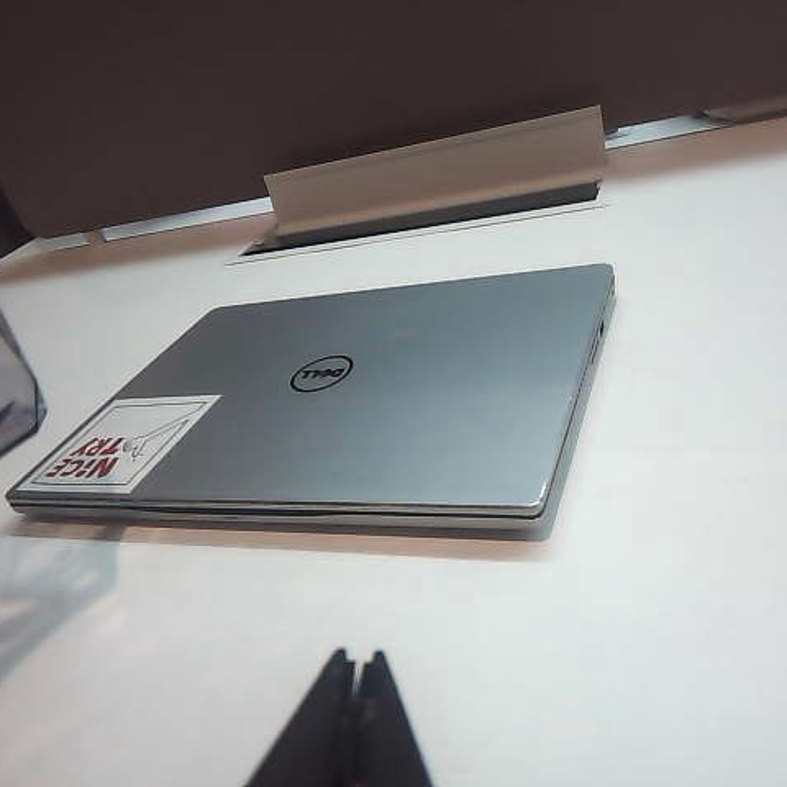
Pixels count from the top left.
find the forward offset of the laptop @ (405, 410) from the fingertips along the gripper's pointing direction
A. 263 millimeters B. 27 millimeters C. 58 millimeters D. 123 millimeters
Answer: A.
